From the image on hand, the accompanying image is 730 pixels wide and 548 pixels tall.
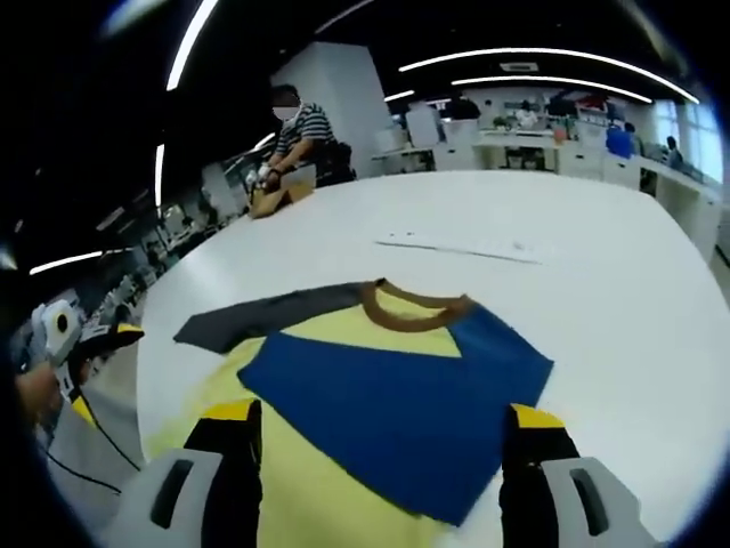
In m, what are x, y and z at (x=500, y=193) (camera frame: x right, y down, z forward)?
(0.308, -0.254, 0.515)

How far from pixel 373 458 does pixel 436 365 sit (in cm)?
9.6

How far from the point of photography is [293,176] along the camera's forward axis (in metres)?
1.21

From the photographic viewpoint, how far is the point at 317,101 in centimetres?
198.0

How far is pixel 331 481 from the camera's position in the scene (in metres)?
0.14

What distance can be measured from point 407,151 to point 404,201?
6.060 ft

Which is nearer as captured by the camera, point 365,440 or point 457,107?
point 365,440

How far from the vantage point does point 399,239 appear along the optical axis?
1.431 ft

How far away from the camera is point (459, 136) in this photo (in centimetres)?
176.3

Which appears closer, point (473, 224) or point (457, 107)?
point (473, 224)

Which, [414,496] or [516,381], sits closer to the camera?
[414,496]

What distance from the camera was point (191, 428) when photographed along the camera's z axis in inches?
7.90

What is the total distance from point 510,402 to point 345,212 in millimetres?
652

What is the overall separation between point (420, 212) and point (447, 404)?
44.8 cm

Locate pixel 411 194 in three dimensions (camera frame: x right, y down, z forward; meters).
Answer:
(0.098, -0.292, 0.662)

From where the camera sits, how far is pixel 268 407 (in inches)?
8.32

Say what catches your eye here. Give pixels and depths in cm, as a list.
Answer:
- pale strip (462,246): 36.1 cm
- brown collar (413,306): 27.5 cm
- blue sleeve (399,400): 18.7 cm

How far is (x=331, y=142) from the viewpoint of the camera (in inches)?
52.26
